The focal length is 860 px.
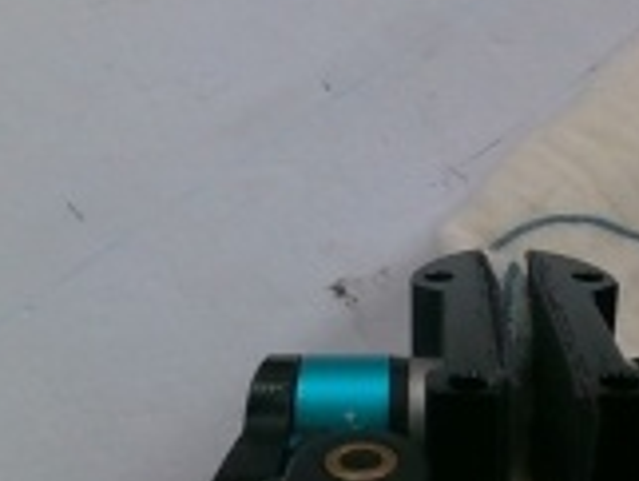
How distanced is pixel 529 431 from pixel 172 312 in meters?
0.093

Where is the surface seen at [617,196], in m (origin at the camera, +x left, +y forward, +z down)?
(-0.050, 0.141, -0.007)

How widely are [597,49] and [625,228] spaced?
9.6cm

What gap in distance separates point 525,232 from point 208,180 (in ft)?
0.274

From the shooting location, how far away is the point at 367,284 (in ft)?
0.579

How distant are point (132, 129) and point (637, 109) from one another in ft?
0.360

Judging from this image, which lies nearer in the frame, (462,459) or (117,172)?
(462,459)

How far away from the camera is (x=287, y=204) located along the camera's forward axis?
0.619ft

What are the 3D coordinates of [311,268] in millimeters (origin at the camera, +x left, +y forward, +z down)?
(1, 179, 6)

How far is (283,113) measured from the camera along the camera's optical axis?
0.205 metres

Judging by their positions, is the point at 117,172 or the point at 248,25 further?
the point at 248,25

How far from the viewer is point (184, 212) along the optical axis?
0.186 m

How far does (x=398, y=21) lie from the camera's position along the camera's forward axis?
0.227 meters

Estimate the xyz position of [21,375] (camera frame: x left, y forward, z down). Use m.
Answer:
(0.053, 0.162, 0.025)

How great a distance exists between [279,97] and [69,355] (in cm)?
7.9

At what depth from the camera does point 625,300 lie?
14.4 centimetres

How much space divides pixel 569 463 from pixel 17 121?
6.18 inches

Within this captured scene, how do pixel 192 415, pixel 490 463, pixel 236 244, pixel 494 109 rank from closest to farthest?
1. pixel 490 463
2. pixel 192 415
3. pixel 236 244
4. pixel 494 109

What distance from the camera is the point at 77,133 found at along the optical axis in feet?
0.651

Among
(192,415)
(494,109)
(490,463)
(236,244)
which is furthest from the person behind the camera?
(494,109)

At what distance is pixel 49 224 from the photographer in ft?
0.601

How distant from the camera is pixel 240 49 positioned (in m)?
0.217

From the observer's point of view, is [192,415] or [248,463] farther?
[192,415]
